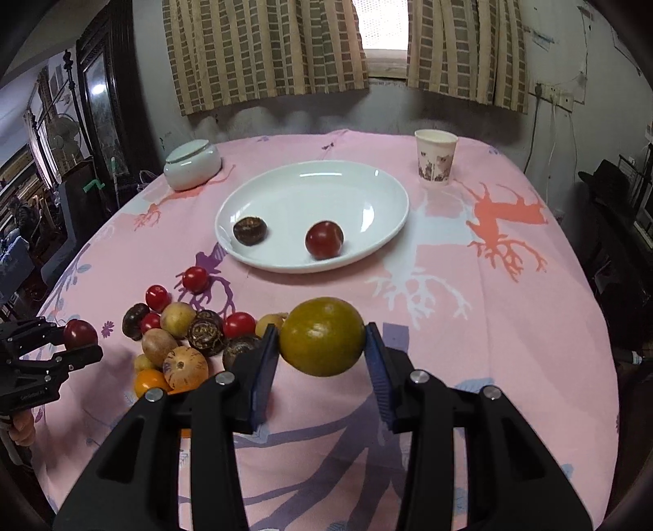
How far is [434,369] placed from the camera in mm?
179

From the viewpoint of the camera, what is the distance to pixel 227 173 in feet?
1.588

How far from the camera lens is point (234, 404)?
6.6 centimetres

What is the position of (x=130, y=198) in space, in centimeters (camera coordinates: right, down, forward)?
(-124.0, -44.0, 121.5)

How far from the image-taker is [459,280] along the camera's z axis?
233 mm

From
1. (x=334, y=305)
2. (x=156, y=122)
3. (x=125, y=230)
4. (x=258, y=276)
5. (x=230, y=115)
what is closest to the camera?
(x=334, y=305)

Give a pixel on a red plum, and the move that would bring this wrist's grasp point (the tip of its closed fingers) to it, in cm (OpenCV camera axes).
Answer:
[325, 240], offset (0.0, -6.3, 12.2)

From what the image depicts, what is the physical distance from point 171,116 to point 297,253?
4.699 feet

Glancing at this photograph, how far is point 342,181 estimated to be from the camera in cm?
38.6

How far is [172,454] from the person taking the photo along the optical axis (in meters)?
0.049

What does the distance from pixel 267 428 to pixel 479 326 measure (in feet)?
0.663

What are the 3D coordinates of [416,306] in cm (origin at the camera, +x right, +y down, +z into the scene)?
(8.8, 3.7, 22.4)

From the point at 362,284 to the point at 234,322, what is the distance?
0.427 feet

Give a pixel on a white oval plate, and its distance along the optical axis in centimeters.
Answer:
(367, 188), 36.3 centimeters

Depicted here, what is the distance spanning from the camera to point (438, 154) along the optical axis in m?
0.328

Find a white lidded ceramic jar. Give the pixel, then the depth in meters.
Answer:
[191, 163], 0.444 meters

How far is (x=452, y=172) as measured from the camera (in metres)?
0.396

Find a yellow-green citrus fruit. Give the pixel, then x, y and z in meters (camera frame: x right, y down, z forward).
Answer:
[322, 336], at (0.000, 0.028, 0.100)

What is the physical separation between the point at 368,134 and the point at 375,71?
48.1 cm

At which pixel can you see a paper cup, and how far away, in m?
(435, 157), 0.334 m

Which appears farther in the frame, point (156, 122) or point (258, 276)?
point (156, 122)

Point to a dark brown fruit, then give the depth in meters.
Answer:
(250, 230), 0.292 meters
